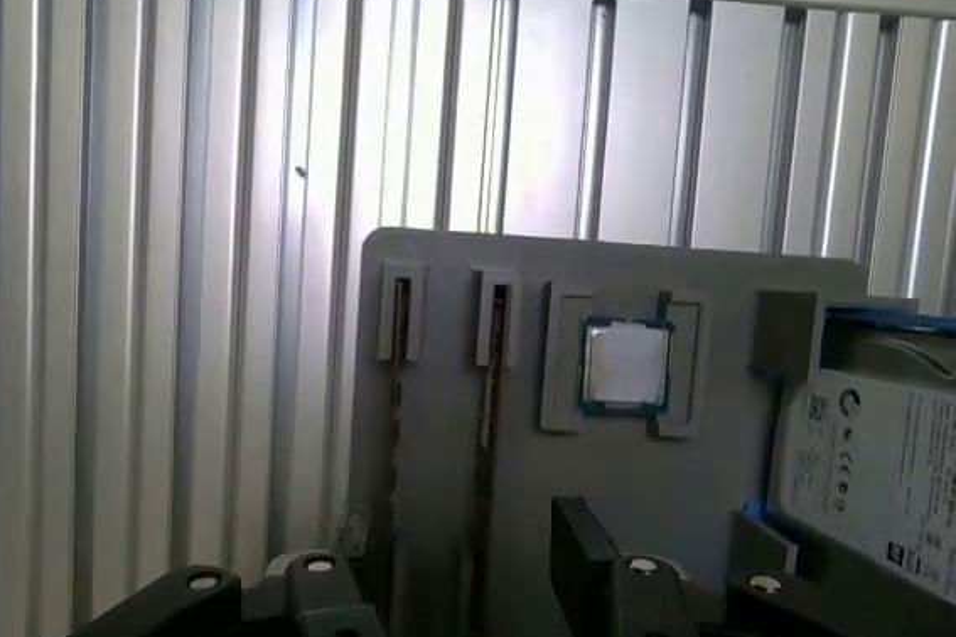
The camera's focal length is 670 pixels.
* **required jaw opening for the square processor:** 3.3 centimetres
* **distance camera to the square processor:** 25.5 centimetres
